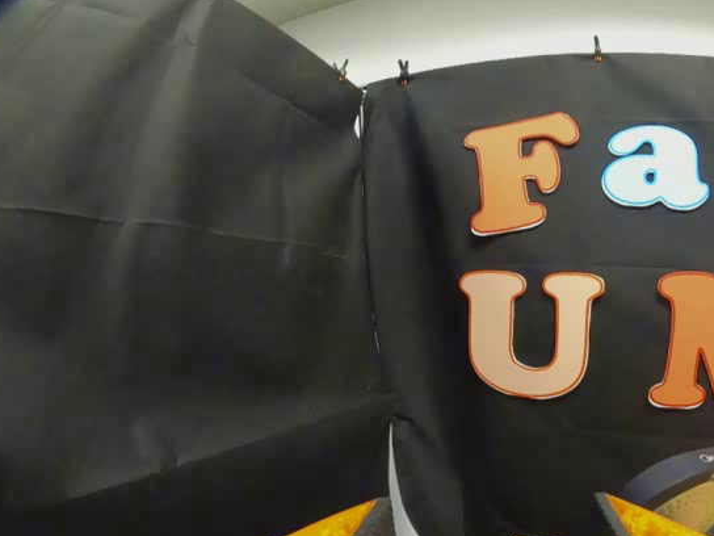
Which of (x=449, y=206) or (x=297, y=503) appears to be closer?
(x=297, y=503)

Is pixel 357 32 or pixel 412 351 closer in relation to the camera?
pixel 412 351

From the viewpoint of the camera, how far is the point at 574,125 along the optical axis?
0.843 metres

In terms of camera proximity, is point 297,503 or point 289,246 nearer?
point 297,503

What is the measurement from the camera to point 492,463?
89.2 centimetres

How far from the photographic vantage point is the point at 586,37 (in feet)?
2.865

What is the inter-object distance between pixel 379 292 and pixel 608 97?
0.801m

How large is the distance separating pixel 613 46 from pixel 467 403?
1154 millimetres

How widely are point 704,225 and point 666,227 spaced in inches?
3.39

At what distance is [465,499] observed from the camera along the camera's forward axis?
3.230 ft

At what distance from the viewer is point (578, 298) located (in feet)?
2.532

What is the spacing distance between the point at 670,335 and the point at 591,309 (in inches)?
7.02

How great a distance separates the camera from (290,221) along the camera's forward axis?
0.883 metres

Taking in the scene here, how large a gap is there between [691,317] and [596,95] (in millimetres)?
639

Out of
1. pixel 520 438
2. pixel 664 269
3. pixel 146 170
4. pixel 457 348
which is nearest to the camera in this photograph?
pixel 146 170

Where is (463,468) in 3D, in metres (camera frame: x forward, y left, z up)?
(0.989, -0.263, -0.615)

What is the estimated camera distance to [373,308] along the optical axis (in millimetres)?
1090

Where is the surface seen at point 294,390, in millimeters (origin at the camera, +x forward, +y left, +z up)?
(791, 132, -264)

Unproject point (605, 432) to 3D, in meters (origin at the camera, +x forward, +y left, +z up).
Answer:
(0.694, -0.504, -0.389)

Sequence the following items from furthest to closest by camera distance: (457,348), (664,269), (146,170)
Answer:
(457,348) → (664,269) → (146,170)

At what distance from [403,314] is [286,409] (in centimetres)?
42.1

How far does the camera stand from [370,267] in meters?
1.106

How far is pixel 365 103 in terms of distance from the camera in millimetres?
1207
